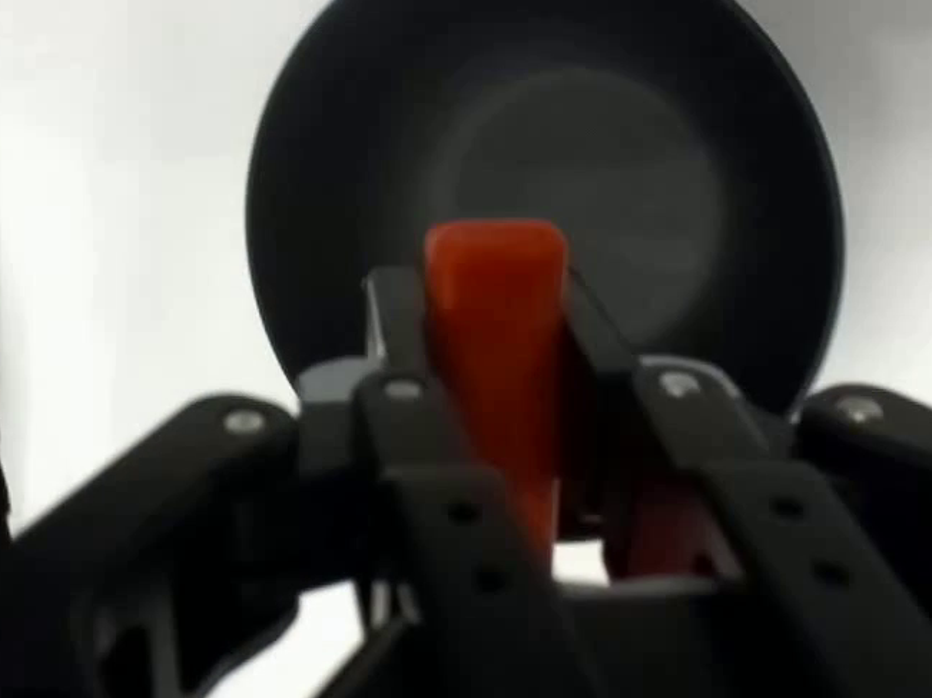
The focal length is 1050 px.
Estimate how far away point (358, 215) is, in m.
0.403
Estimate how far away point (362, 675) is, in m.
0.086
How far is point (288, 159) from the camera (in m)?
0.383
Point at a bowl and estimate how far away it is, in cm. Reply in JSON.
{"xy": [351, 109], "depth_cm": 38.7}
